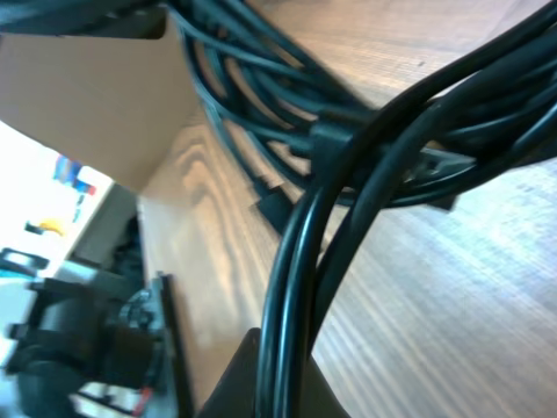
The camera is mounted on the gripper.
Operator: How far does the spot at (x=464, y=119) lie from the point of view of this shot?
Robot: Roughly 0.085 metres
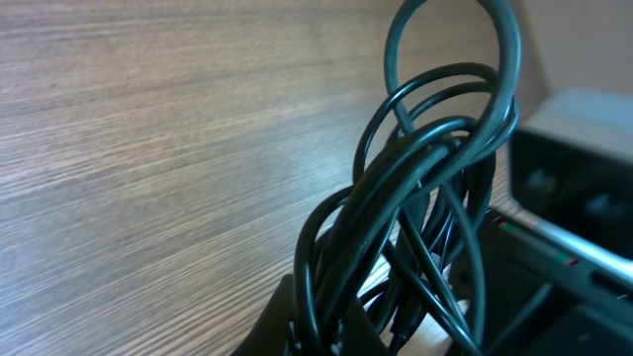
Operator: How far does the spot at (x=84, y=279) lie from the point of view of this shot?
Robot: Roughly 0.224 metres
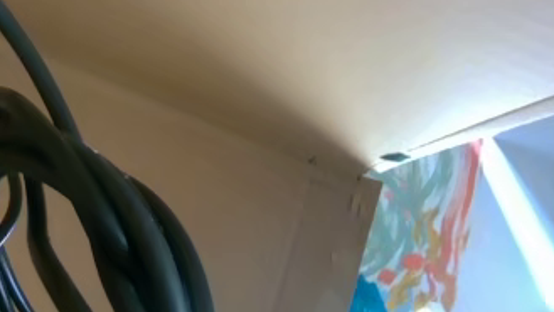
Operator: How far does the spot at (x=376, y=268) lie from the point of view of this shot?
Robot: Roughly 2.503 metres
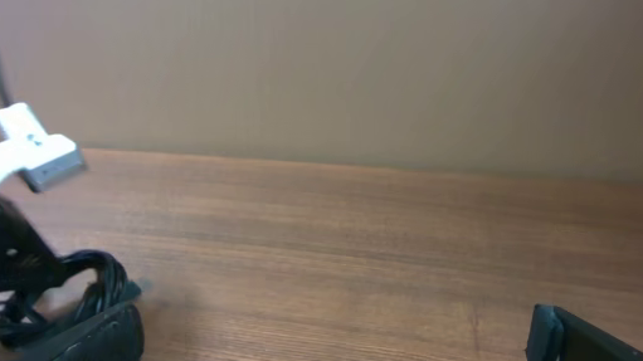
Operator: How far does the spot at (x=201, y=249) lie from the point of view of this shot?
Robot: Roughly 0.441 metres
